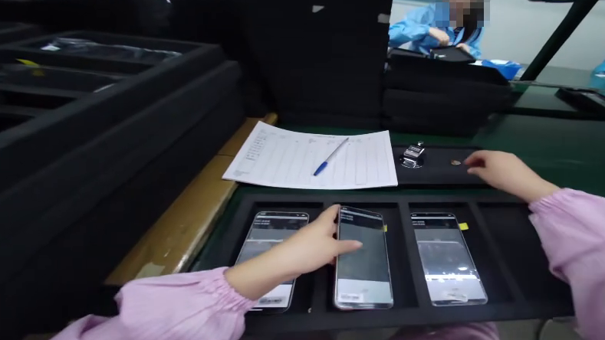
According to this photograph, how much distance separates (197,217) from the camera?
0.398m

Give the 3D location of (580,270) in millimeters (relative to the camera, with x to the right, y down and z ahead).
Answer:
(274, 135, 175)

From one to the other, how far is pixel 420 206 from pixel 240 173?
311mm

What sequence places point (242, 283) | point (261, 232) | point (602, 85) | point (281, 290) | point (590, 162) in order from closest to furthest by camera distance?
point (242, 283)
point (281, 290)
point (261, 232)
point (590, 162)
point (602, 85)

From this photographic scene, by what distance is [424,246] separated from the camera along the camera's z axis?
0.307 meters

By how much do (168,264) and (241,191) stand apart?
15.7 centimetres

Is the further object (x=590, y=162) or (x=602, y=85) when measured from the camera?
(x=602, y=85)

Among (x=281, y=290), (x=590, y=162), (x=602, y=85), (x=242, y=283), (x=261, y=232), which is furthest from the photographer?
(x=602, y=85)

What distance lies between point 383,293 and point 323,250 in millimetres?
110

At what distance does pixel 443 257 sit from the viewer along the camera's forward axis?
29.1 centimetres

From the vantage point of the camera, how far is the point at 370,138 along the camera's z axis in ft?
1.743

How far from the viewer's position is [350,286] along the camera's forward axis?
0.862 feet

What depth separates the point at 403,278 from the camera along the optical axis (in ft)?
0.888

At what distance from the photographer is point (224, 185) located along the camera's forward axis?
1.451 ft

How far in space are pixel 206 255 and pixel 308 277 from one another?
5.99 inches

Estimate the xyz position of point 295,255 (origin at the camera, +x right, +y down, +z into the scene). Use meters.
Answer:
(-0.005, 0.107, 0.238)

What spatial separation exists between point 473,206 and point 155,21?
3.301ft

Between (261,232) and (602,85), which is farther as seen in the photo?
(602,85)

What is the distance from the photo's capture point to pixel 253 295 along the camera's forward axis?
0.749 ft

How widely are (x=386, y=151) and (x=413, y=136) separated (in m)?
0.161

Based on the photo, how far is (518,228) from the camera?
28.6 centimetres

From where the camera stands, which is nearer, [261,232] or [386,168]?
[261,232]

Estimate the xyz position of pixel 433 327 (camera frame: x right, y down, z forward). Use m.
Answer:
(0.235, 0.387, 0.390)
